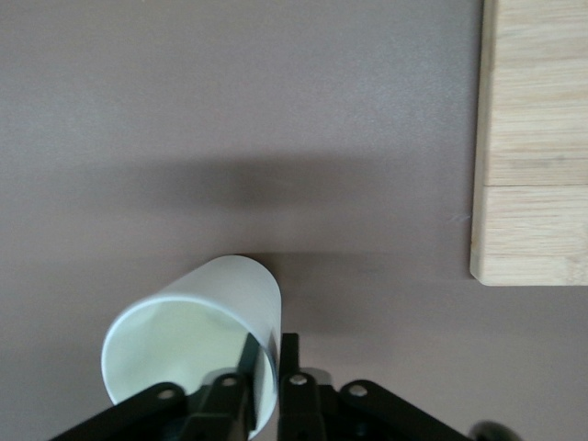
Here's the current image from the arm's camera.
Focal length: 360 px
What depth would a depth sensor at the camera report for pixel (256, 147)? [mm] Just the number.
199
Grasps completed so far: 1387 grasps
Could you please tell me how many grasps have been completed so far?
1387 grasps
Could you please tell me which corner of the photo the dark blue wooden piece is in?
The wooden piece in the upper right corner is actually a pale, light wood colour rather than dark blue.
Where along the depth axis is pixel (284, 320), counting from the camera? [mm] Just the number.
222
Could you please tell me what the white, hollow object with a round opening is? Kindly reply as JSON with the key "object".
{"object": "cup"}
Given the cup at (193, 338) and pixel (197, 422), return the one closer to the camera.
pixel (197, 422)
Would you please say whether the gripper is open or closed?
The gripper looks nearly closed, with its fingers on either side of the cup's wall.
